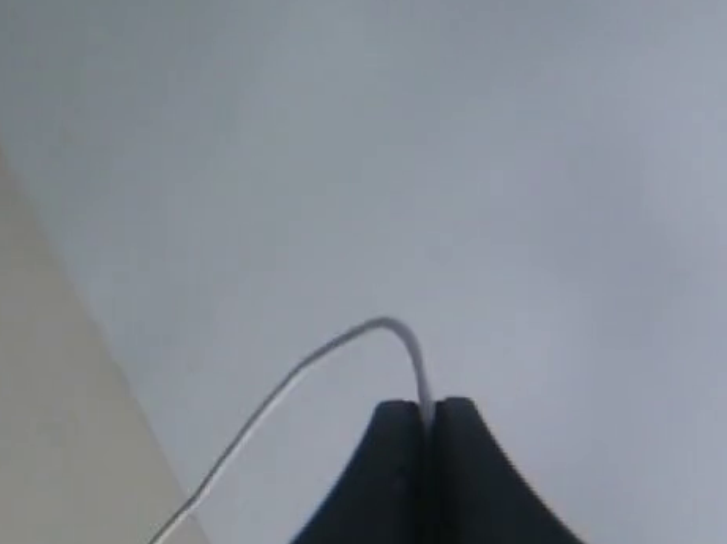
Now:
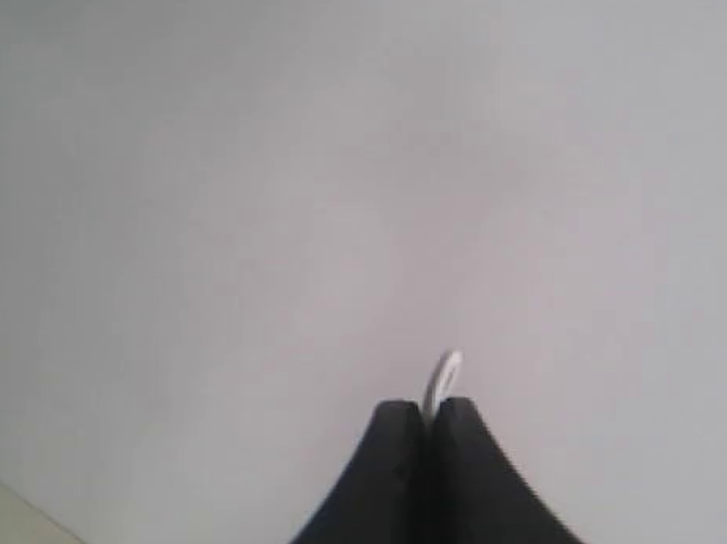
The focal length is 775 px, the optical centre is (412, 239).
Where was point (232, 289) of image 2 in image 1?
[424, 275]
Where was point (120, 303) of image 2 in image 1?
[303, 249]
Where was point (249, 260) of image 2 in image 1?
[454, 253]
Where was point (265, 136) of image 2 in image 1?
[521, 130]
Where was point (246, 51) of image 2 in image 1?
[534, 36]
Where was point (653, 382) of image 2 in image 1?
out of view
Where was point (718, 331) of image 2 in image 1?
out of view
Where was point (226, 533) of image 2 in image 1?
hidden
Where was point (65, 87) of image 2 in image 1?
[328, 19]
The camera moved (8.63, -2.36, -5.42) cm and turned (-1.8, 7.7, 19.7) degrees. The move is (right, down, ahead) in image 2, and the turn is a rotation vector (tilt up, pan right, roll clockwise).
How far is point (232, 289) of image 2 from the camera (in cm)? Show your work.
In image 1: (424, 275)
Lens distortion: small
With the camera's turn undone = (424, 275) rotated by (1.8, -7.7, -19.7) degrees = (329, 263)
Shift in x = 329 - 232 = 97 px
Pixels from centre = 329 - 412 = -83 px
Depth = (focal length × move right - pixels from centre × move ahead) / shift = (775 × 8.63 - (-83) × (-5.42)) / 97 = (6688.25 - 449.86) / 97 = 6238.39 / 97 = 64.3 cm
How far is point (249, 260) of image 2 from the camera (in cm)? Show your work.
In image 1: (454, 253)
Lens distortion: small
With the camera's turn undone = (454, 253) rotated by (1.8, -7.7, -19.7) degrees = (350, 232)
Shift in x = 350 - 249 = 101 px
Pixels from centre = 350 - 412 = -62 px
Depth = (focal length × move right - pixels from centre × move ahead) / shift = (775 × 8.63 - (-62) × (-5.42)) / 101 = (6688.25 - 336.04) / 101 = 6352.21 / 101 = 62.9 cm
